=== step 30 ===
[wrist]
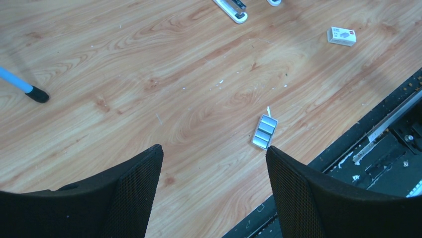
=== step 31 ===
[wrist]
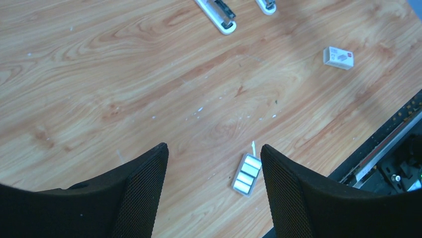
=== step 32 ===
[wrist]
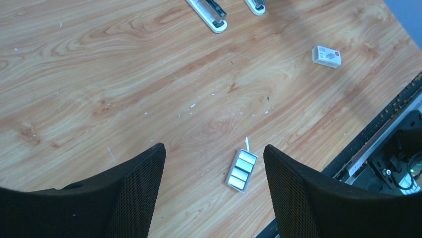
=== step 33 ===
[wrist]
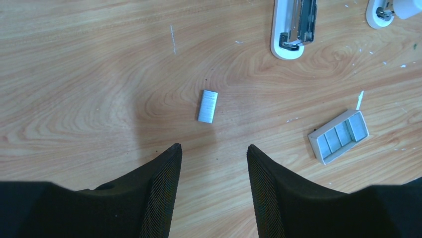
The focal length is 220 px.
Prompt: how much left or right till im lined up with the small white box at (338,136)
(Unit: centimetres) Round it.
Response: 12 cm right

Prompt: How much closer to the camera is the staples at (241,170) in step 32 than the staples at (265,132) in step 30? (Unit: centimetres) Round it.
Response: 5 cm

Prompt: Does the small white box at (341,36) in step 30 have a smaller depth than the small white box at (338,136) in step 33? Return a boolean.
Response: false

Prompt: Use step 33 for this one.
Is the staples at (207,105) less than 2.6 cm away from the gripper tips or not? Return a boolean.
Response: false

